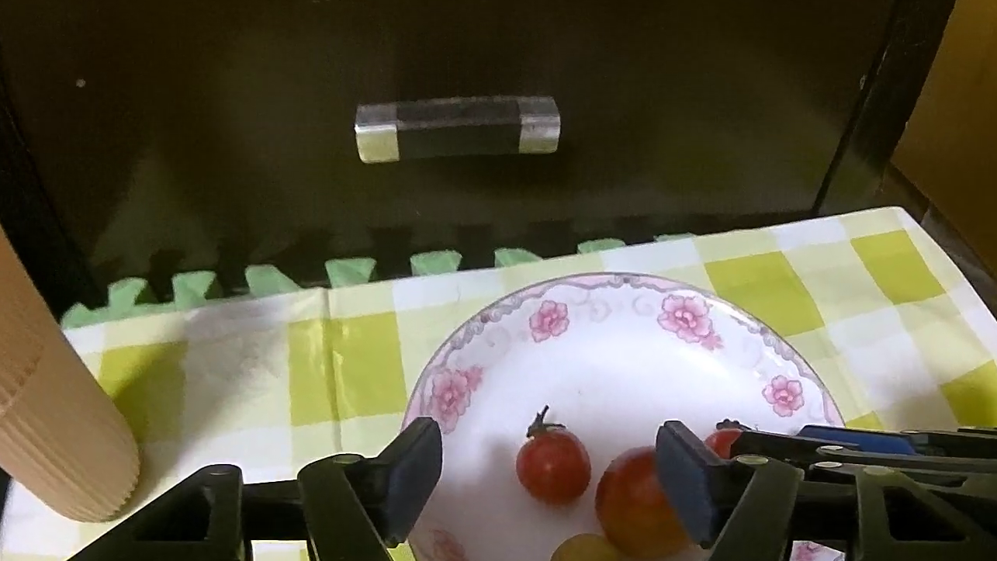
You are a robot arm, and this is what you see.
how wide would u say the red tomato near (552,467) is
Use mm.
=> 30
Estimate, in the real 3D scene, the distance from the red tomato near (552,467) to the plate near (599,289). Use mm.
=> 89
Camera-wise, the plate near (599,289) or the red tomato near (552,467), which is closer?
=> red tomato
